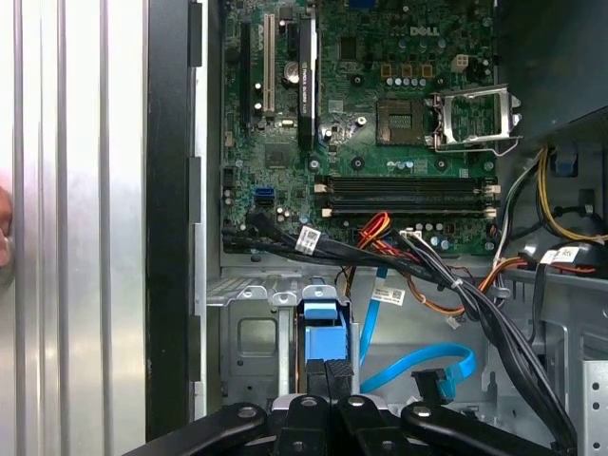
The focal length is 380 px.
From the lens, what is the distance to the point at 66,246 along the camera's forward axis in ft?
1.15

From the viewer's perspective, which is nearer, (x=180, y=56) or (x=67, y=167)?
(x=180, y=56)

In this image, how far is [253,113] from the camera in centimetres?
33.3

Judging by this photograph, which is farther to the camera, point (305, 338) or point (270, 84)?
point (270, 84)

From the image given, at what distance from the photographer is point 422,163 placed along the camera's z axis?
337 millimetres

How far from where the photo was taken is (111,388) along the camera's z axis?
1.145 ft

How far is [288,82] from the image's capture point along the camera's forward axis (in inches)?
12.91

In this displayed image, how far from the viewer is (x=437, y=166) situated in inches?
13.25

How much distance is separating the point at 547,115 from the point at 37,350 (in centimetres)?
47.8

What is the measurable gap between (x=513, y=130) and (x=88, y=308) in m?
0.41

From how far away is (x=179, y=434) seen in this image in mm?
95

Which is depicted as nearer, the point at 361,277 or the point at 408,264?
the point at 408,264

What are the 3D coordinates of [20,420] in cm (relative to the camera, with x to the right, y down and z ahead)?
(-26.1, 17.4, 34.6)

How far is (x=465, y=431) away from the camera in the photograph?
0.10 m

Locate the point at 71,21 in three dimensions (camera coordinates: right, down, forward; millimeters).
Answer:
(-220, -201, 356)

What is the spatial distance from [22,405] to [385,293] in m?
0.35

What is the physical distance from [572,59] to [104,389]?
0.47m

